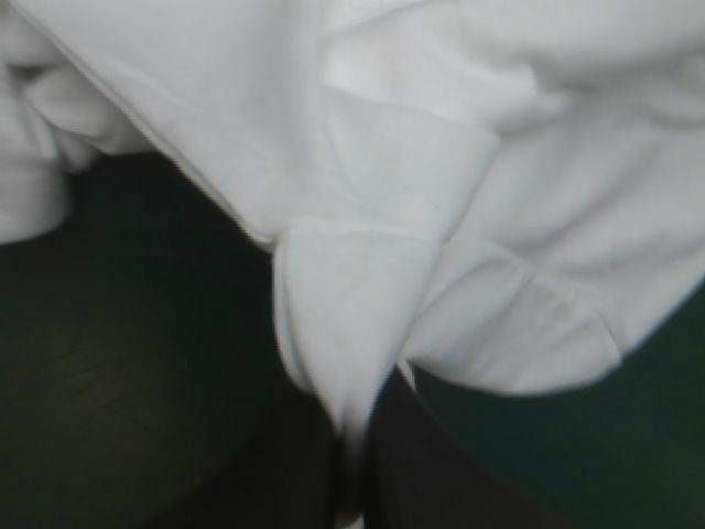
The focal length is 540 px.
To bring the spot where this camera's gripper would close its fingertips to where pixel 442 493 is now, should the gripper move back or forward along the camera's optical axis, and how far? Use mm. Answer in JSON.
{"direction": "back", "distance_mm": 55}

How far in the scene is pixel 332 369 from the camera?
0.10m

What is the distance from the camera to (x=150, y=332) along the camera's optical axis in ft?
0.76

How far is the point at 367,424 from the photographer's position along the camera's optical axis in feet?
0.29

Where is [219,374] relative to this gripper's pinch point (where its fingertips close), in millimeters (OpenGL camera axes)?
(-57, -28, -118)

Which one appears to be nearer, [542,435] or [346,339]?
[346,339]

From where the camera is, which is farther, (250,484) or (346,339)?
(346,339)

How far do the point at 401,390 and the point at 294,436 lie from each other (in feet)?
0.07

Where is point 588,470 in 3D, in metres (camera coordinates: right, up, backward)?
(0.117, -0.114, -0.269)

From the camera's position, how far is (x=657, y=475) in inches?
10.77

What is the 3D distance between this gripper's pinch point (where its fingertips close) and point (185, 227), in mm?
134

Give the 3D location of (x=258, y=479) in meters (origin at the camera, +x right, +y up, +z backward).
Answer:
(-0.011, -0.030, -0.068)

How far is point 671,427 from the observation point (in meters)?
0.27

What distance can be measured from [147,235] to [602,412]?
226 millimetres

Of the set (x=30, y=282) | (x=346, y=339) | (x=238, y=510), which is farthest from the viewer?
(x=30, y=282)

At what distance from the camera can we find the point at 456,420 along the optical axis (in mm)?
255

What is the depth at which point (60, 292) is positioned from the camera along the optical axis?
0.23m

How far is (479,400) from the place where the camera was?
25.6 centimetres

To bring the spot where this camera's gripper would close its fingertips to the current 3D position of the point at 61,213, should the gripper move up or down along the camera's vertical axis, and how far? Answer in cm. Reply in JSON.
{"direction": "up", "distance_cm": 4.1}

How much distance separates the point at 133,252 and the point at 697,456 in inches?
11.30

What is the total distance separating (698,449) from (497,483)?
269 millimetres

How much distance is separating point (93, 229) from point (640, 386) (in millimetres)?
260

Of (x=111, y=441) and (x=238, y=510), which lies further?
(x=111, y=441)

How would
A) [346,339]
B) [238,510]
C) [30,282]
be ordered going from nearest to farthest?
[238,510], [346,339], [30,282]

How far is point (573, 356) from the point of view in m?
0.26

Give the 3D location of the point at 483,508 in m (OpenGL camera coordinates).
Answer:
(0.015, -0.030, -0.062)

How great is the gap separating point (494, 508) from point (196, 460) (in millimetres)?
210
